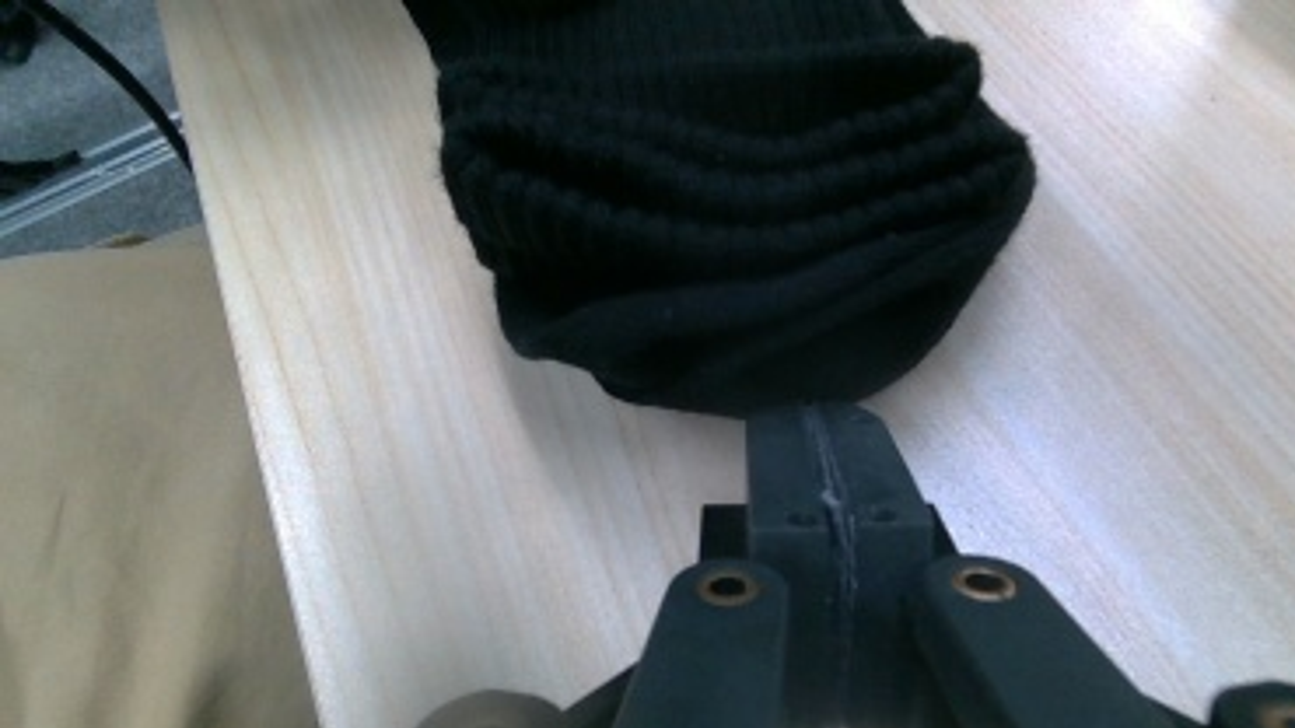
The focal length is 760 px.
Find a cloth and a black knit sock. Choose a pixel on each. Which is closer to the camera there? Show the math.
Cloth: pixel (155, 708), depth ≈ 18.8 cm
Black knit sock: pixel (740, 176), depth ≈ 10.0 cm
Comparison: 10.0 < 18.8
Closer: black knit sock
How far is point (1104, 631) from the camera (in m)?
0.103
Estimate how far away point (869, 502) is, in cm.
7.3
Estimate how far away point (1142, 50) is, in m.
0.145
